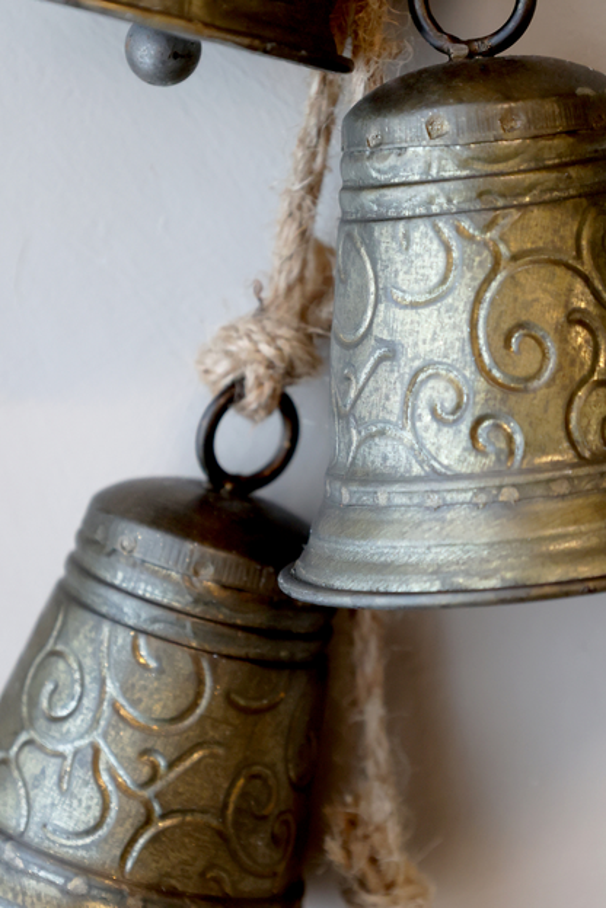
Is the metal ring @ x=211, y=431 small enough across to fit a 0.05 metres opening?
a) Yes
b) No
a
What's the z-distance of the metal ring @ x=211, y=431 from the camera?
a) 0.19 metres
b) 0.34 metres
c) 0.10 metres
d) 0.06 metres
b
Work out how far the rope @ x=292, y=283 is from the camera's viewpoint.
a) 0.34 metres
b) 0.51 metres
a
